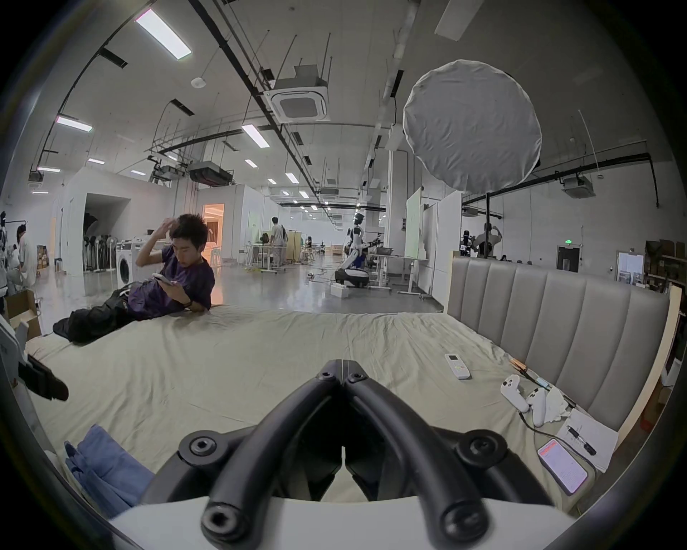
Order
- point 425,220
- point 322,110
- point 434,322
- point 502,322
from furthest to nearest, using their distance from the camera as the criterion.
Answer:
point 425,220, point 322,110, point 434,322, point 502,322

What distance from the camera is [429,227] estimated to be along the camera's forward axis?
3718 millimetres

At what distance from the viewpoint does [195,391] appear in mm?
358

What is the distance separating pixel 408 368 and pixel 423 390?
109 millimetres

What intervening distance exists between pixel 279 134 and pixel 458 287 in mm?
5104

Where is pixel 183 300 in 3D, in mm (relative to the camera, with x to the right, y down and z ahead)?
(-787, 125, 789)

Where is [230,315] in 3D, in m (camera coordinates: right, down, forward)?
(-0.553, 0.198, 0.885)

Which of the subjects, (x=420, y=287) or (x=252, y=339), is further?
(x=420, y=287)

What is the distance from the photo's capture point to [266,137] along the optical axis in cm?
442.1

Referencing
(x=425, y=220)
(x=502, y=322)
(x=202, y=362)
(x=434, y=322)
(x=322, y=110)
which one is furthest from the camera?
(x=425, y=220)

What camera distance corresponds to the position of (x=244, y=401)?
1.247 feet

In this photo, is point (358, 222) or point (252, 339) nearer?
point (252, 339)

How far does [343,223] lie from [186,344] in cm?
630.5

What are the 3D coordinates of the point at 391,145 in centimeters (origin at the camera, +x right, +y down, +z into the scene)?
(116.7, -319.1, 424.4)

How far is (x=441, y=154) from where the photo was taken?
3.326 ft

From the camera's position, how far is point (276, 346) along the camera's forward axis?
2.185 feet

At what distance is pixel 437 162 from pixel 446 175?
101mm

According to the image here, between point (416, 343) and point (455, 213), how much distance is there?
2.501 m

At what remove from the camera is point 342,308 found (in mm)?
2932

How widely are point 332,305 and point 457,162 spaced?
2.485 metres

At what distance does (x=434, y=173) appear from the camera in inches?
44.84

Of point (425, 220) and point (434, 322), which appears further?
point (425, 220)

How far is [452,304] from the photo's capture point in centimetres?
105.6
